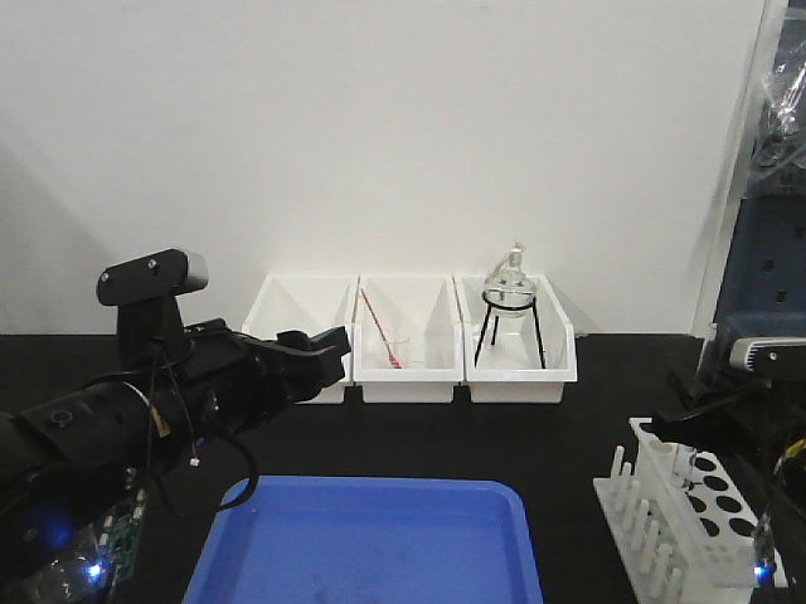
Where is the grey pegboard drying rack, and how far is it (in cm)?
(762, 292), 102.6 cm
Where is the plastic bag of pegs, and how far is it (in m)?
(776, 160), 0.876 m
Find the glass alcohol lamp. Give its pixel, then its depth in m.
(510, 292), 0.943 m
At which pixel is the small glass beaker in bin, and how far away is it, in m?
(398, 352), 0.993 m
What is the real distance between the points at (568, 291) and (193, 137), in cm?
65.6
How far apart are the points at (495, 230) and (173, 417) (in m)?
0.759
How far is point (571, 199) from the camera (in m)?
0.989
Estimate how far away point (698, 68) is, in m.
0.915
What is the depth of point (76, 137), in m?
0.945
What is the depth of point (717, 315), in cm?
104.4
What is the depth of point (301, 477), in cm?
72.3
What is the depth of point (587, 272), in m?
1.039
